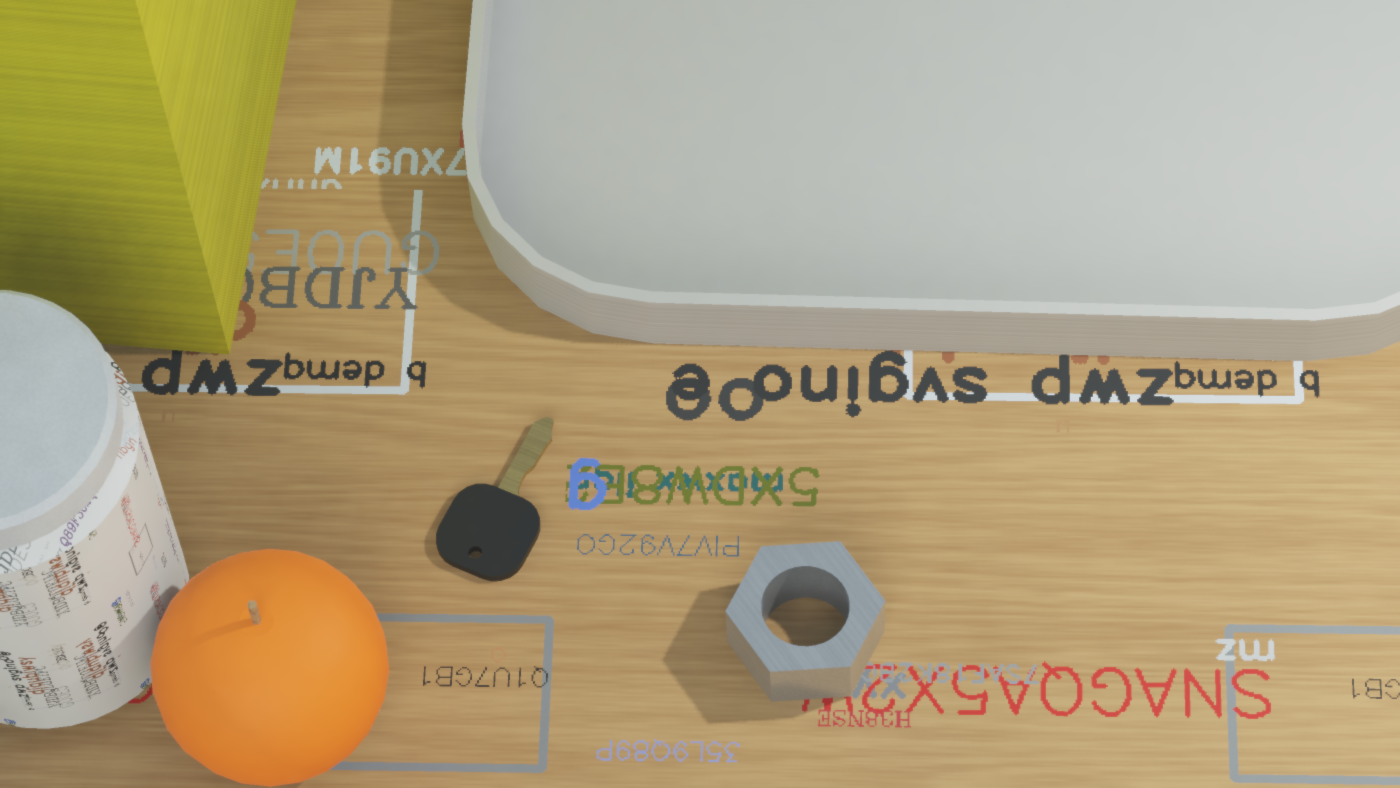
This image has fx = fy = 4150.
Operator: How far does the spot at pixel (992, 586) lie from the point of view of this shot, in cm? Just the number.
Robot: 117.3
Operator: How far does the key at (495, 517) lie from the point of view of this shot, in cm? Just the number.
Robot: 118.4
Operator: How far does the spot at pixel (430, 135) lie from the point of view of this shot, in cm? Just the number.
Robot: 124.9
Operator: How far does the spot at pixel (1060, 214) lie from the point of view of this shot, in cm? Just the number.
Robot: 122.6
